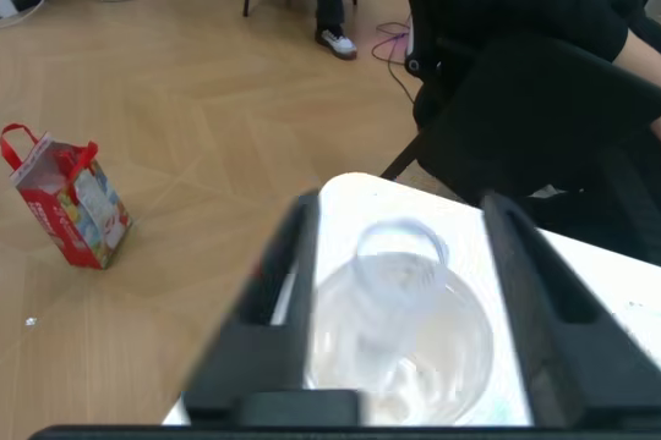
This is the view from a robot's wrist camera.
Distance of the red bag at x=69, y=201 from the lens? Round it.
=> Roughly 89 cm from the viewpoint.
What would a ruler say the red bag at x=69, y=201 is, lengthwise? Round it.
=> I make the red bag at x=69, y=201 about 35 cm.
